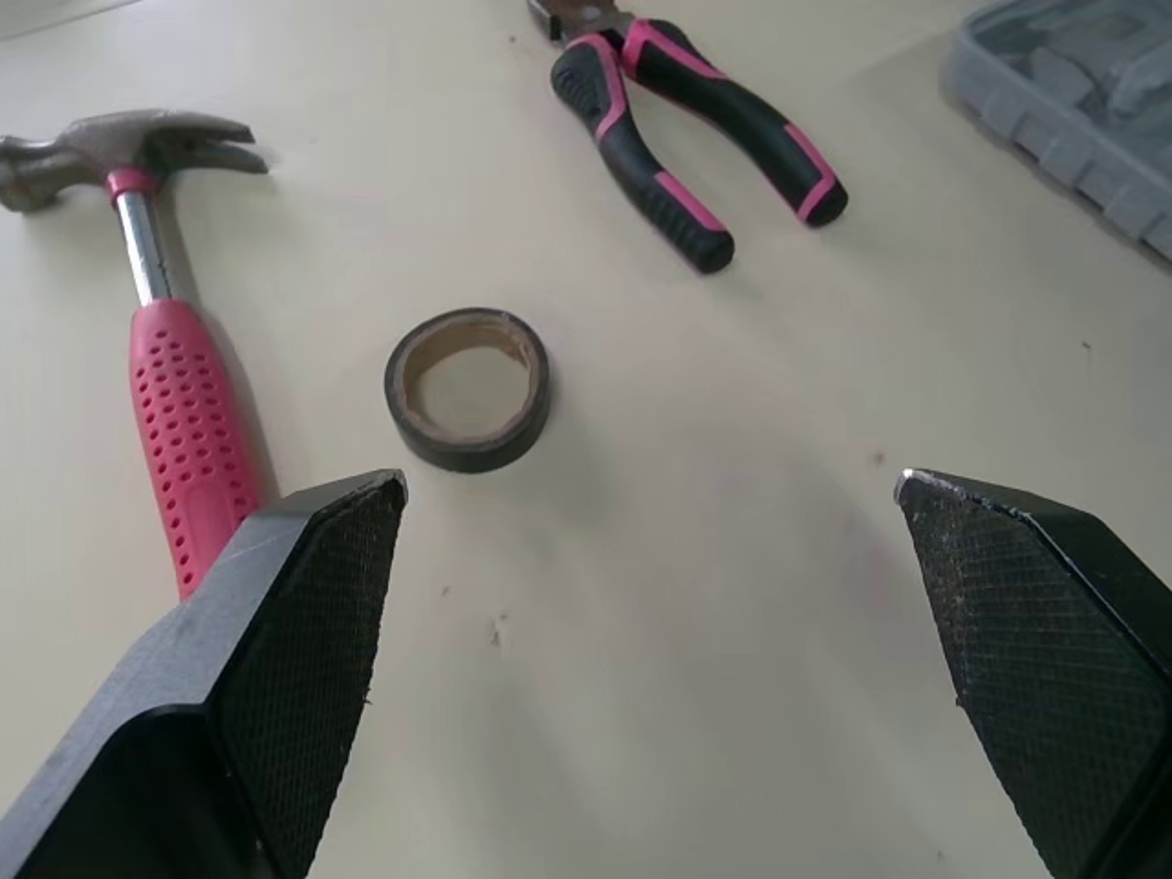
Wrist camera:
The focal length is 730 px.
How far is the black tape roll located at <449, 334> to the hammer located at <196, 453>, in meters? It comes to 0.066 meters.
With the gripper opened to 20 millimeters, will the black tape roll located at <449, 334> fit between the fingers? no
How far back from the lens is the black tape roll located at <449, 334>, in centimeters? Somewhere near 18.7 centimeters.
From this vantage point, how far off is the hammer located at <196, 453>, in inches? It's about 6.3 inches away.
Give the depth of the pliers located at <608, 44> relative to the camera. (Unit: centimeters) The camera is 23.6 centimeters from the pliers located at <608, 44>.
